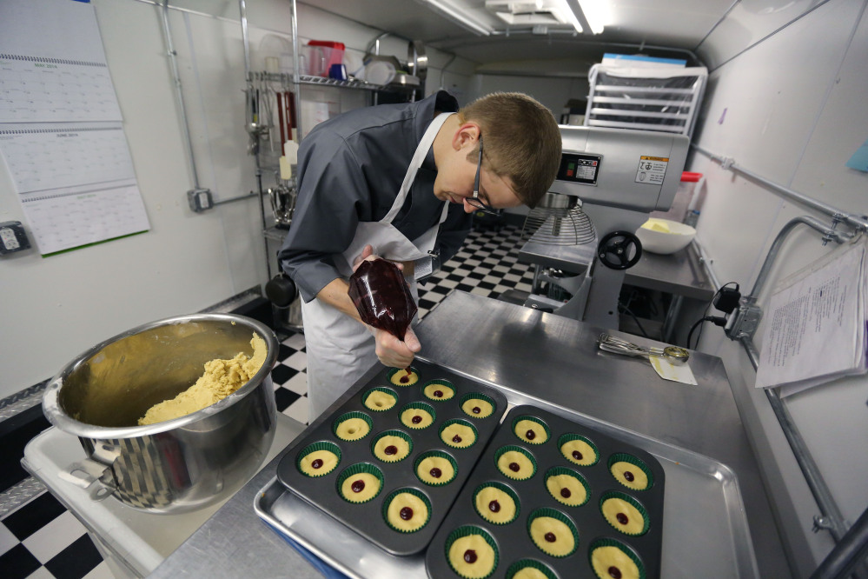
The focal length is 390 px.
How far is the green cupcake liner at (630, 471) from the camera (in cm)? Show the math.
Opposite edges: (610, 457), (652, 486)
True size ≈ 11.8 cm
Size in pixels = √((652 − 610)² + (486 − 457)²) = 51 px
Depth = focal length × true size / size in pixels = 390 × 11.8 / 51 = 90.2 cm
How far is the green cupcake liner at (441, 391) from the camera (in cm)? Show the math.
Opposite edges: (423, 390), (455, 390)
True size ≈ 9.1 cm
Size in pixels = 455 − 423 = 32 px
Depth = focal length × true size / size in pixels = 390 × 9.1 / 32 = 110.9 cm
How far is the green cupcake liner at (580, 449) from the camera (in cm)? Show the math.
Opposite edges: (558, 439), (598, 459)
True size ≈ 10.9 cm
Size in pixels = √((598 − 558)² + (459 − 439)²) = 45 px
Depth = focal length × true size / size in pixels = 390 × 10.9 / 45 = 94.5 cm
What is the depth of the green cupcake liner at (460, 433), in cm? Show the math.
Opposite edges: (439, 433), (477, 433)
True size ≈ 9.4 cm
Size in pixels = 477 − 439 = 38 px
Depth = focal length × true size / size in pixels = 390 × 9.4 / 38 = 96.5 cm
